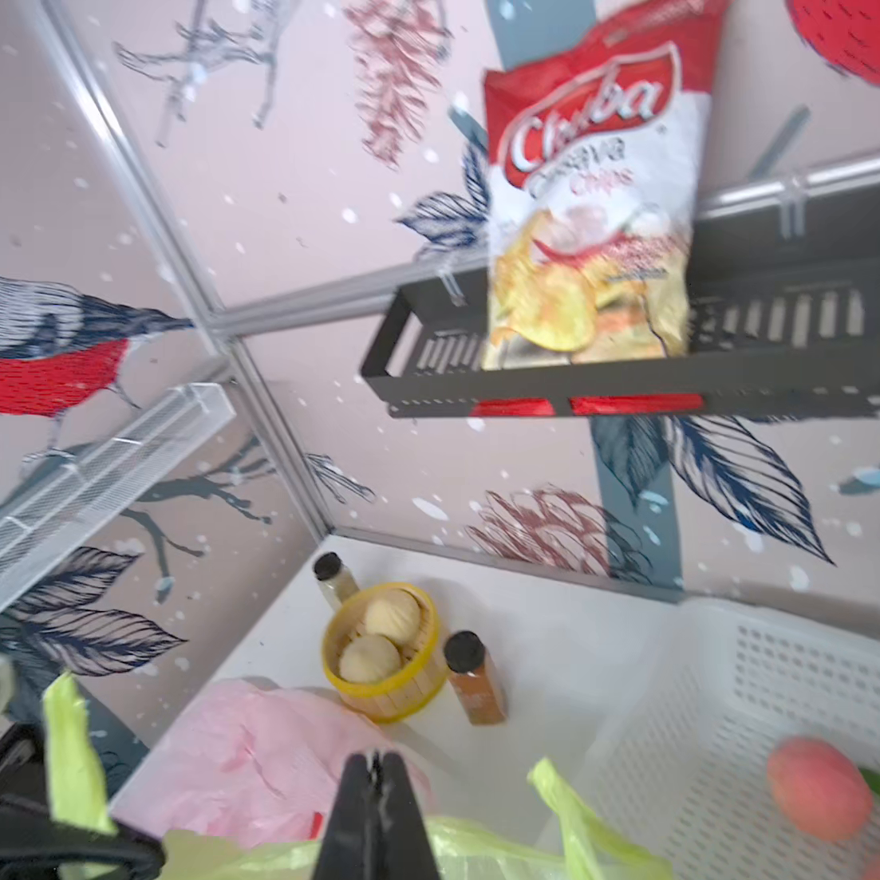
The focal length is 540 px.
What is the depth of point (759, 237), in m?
0.382
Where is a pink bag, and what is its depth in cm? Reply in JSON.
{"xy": [235, 775], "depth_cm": 68.0}
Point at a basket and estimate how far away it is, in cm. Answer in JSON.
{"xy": [390, 700], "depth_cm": 64.4}
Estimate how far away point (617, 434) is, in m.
0.624
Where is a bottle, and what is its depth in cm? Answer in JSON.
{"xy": [475, 680], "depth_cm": 56.9}
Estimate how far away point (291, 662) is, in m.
0.807
